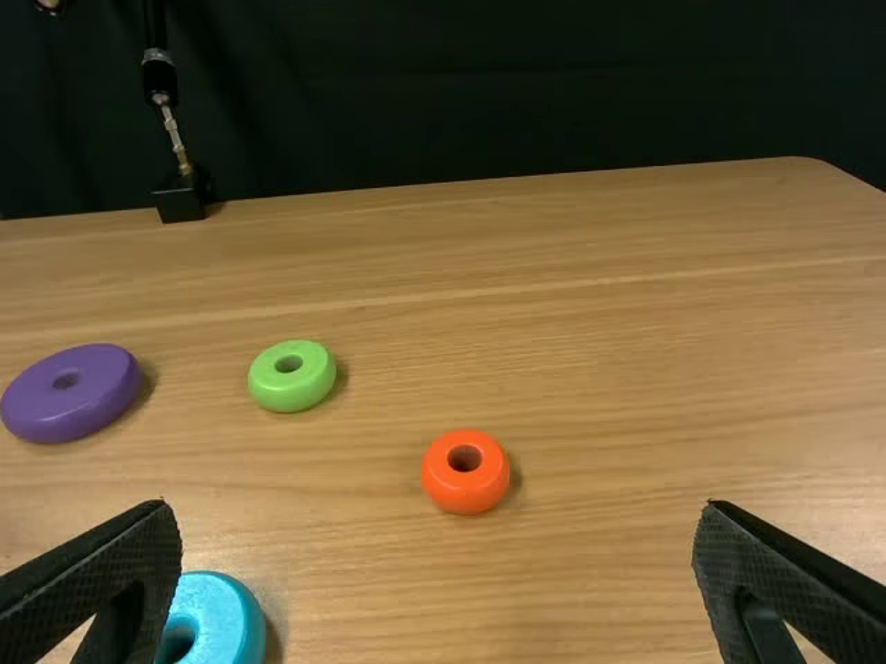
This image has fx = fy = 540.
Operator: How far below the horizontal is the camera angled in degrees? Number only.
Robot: 37
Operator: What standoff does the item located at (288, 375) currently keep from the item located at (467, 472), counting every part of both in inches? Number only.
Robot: 3.3
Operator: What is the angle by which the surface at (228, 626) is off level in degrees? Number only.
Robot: 0
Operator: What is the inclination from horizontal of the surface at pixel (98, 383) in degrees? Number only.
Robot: 0
